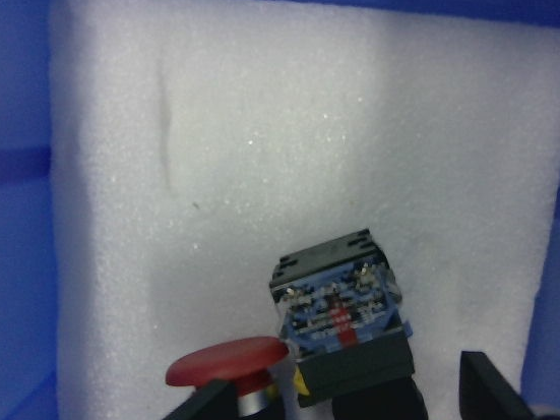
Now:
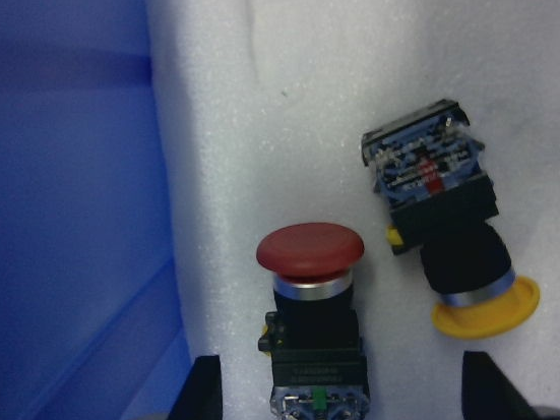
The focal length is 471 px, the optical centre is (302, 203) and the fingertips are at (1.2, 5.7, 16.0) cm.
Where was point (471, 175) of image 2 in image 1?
[386, 328]
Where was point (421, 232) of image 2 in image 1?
[330, 386]
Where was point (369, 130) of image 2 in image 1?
[286, 254]
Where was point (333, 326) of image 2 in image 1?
out of view
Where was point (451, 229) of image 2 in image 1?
[363, 385]
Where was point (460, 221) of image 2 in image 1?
[374, 377]
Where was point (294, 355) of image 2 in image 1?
out of view
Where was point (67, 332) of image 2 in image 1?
out of view
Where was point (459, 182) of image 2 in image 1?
[374, 335]
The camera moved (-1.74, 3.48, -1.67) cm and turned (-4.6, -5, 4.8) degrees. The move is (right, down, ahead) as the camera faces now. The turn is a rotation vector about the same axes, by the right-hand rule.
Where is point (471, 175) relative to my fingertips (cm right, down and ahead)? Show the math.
Match in image 1: (386, 328)
Lens distortion: small
Without the rotation = (386, 328) rotated by (4.6, 5, -4.8) degrees = (436, 281)
Parallax in y = 281 - 175 = 106 px
Pixels from centre = 281 - 203 = 78 px
Depth = (focal length · move down - pixels from centre · move ahead) / parallax = (471 · 3.48 - 78 · (-1.67)) / 106 = (1639.08 - (-130.26)) / 106 = 1769.34 / 106 = 16.7 cm
Right of the camera = (x - centre x) · depth / focal length = (471 - 302) · 16.7 / 471 = 6.0 cm
Down from the camera = (y - centre y) · depth / focal length = (175 - 203) · 16.7 / 471 = -1.0 cm
Offset = (right, down, depth) - fingertips = (6.0, -1.0, 16.7) - (1.2, 5.7, 16.0) = (4.8, -6.7, 0.7) cm
Is that point where the fingertips would close? no
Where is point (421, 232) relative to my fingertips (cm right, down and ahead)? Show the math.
Match in image 1: (330, 386)
Lens distortion: small
Without the rotation = (330, 386) rotated by (4.6, 5, -4.8) degrees = (384, 341)
Parallax in y = 341 - 232 = 109 px
Pixels from centre = 341 - 203 = 138 px
Depth = (focal length · move down - pixels from centre · move ahead) / parallax = (471 · 3.48 - 138 · (-1.67)) / 109 = (1639.08 - (-230.46)) / 109 = 1869.54 / 109 = 17.2 cm
Right of the camera = (x - centre x) · depth / focal length = (421 - 302) · 17.2 / 471 = 4.3 cm
Down from the camera = (y - centre y) · depth / focal length = (232 - 203) · 17.2 / 471 = 1.1 cm
Offset = (right, down, depth) - fingertips = (4.3, 1.1, 17.2) - (1.2, 5.7, 16.0) = (3.1, -4.6, 1.2) cm
Is that point where the fingertips would close? no
